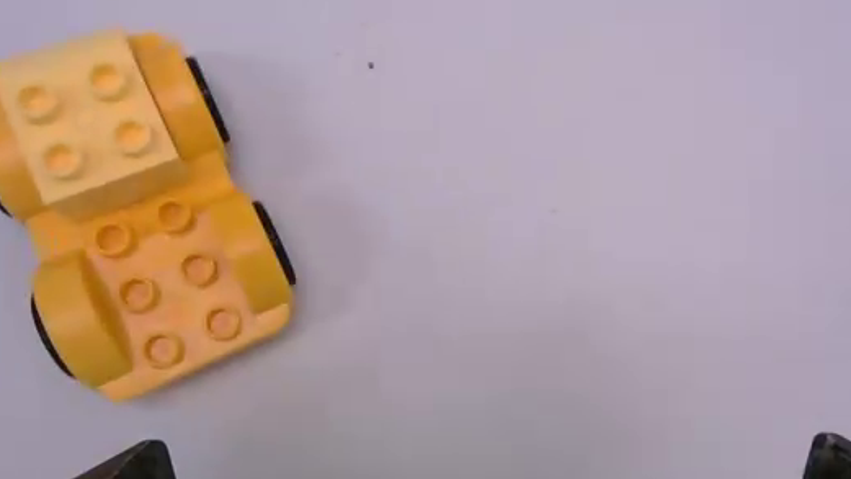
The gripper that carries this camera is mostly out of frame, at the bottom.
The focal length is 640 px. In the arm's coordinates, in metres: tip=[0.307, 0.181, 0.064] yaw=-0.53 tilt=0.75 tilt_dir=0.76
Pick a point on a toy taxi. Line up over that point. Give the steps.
Toy taxi: pixel (126, 208)
Going straight down, the gripper lands at: (406, 444)
Offset right in the image ≈ -0.079 m
Offset up in the image ≈ 0.062 m
Image right, in the arm's axes = (cos(yaw), sin(yaw)) = (cos(-0.53), sin(-0.53)) = (0.863, -0.506)
Image up, in the arm's axes = (-sin(yaw), cos(yaw)) = (0.506, 0.863)
Move = offset right · image right + offset up · image up = -0.079 · (0.863, -0.506) + 0.062 · (0.506, 0.863) = (-0.037, 0.093) m
Target = tip + move = (0.307, 0.181) + (-0.037, 0.093) = (0.270, 0.274) m
Distance to move = √((-0.037)² + 0.093²) = 0.100 m
Lined up to begin with (within 0.02 m)? 0.100 ≥ 0.02, so no
